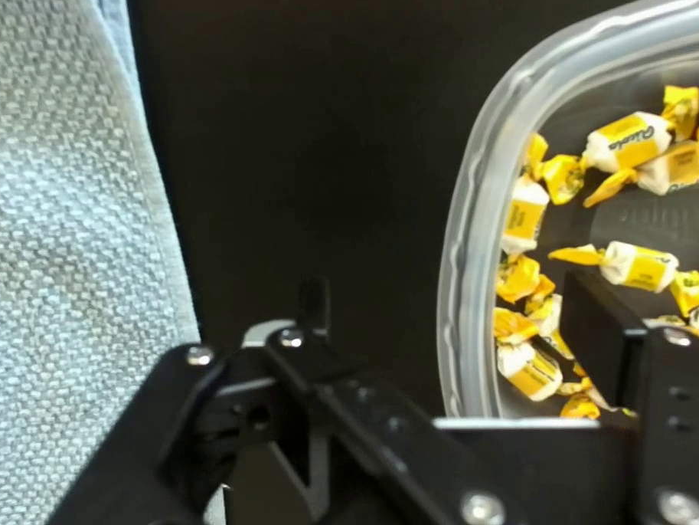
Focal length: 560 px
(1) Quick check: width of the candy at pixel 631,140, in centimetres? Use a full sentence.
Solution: From the image, the width of the candy at pixel 631,140 is estimated at 1.6 cm.
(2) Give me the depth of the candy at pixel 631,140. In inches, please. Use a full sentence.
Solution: The depth of the candy at pixel 631,140 is 7.1 in.
